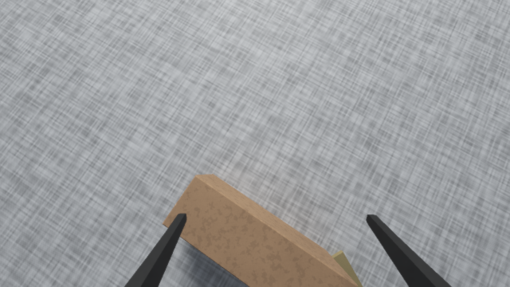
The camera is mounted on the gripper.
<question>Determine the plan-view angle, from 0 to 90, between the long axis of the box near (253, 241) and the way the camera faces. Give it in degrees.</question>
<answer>About 57 deg</answer>
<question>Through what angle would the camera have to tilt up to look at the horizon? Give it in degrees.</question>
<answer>About 81 deg</answer>
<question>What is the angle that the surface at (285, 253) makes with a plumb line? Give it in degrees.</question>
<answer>About 90 deg</answer>
